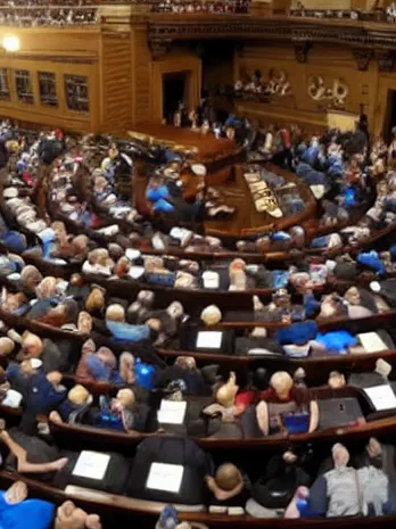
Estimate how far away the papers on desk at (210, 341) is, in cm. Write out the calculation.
Endpoints: (195, 340), (223, 340)
True size ≈ 27.6 cm
Apparent size = 223 − 195 = 28 px
Focal length ≈ 630 px
Distance from the camera = focal length × true size / apparent size = 630 × 27.6 / 28 = 621.0 cm
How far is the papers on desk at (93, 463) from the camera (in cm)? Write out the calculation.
Endpoints: (76, 461), (107, 469)
True size ≈ 24.8 cm
Apparent size = √((107 − 76)² + (469 − 461)²) = 32 px
Distance from the camera = focal length × true size / apparent size = 630 × 24.8 / 32 = 488.2 cm
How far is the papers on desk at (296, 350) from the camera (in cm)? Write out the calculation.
Endpoints: (282, 348), (310, 346)
True size ≈ 26.8 cm
Apparent size = √((310 − 282)² + (348 − 346)²) = 28 px
Distance from the camera = focal length × true size / apparent size = 630 × 26.8 / 28 = 603.0 cm
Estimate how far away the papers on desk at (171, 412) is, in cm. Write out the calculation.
Endpoints: (157, 412), (186, 412)
True size ≈ 24.3 cm
Apparent size = 186 − 157 = 29 px
Distance from the camera = focal length × true size / apparent size = 630 × 24.3 / 29 = 527.9 cm
